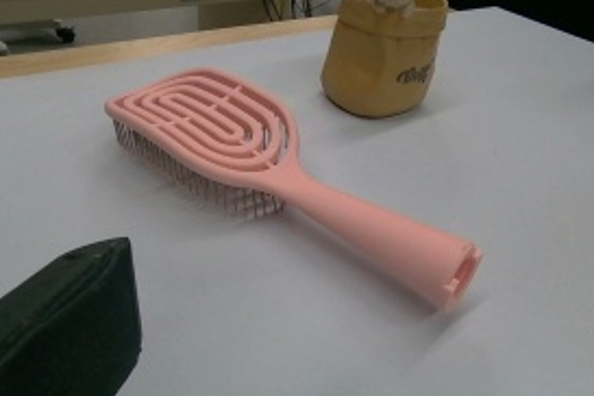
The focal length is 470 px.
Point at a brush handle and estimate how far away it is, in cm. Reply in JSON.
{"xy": [427, 257], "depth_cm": 19.2}
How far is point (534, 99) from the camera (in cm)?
42.0
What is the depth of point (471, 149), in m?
0.332
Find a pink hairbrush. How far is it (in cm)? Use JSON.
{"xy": [201, 120], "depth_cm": 25.1}
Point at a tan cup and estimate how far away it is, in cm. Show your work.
Pixel: (377, 75)
Opposite edges: (366, 116), (393, 9)
Size in pixels = √((393 − 366)² + (116 − 9)²) = 110 px
True size ≈ 7.3 cm
Depth = focal length × true size ÷ size in pixels = 470 × 7.3 ÷ 110 = 31.2 cm
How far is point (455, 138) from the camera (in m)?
0.343
